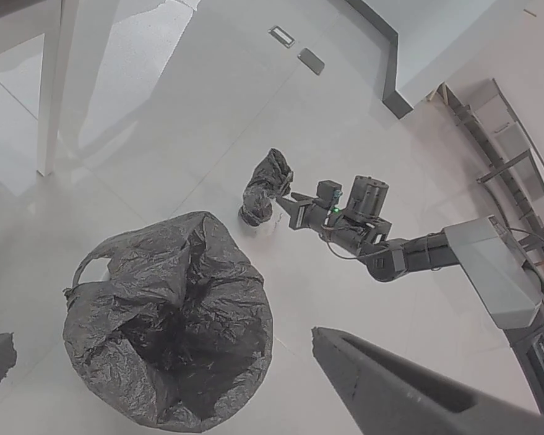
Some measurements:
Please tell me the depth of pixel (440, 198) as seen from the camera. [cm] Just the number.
160.8

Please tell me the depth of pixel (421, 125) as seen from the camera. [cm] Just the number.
190.9

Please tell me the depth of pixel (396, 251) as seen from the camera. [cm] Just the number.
47.4

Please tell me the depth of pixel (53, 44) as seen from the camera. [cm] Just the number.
27.3

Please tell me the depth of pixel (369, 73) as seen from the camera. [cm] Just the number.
176.6

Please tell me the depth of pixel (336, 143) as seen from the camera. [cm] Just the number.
118.2

